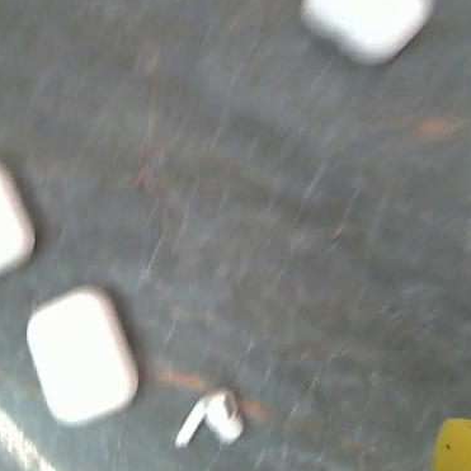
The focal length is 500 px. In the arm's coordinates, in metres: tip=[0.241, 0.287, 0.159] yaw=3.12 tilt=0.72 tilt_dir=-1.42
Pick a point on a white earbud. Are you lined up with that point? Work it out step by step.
White earbud: pixel (217, 408)
Going straight down, the gripper lands at: (230, 408)
Error right in the image ≈ -0.006 m
Error up in the image ≈ 0.001 m
Image right, in the arm's axes = (cos(yaw), sin(yaw)) = (cos(3.12), sin(3.12)) = (-1.000, 0.022)
Image up, in the arm's axes = (-sin(yaw), cos(yaw)) = (-0.022, -1.000)
Move = error right × image right + error up × image up = -0.006 × (-1.000, 0.022) + 0.001 × (-0.022, -1.000) = (0.006, -0.001) m
New position = tip + move = (0.241, 0.287) + (0.006, -0.001) = (0.247, 0.286) m
Length of the move = √(0.006² + (-0.001)²) = 0.006 m
Lined up (within 0.02 m)? 0.006 < 0.02, so yes
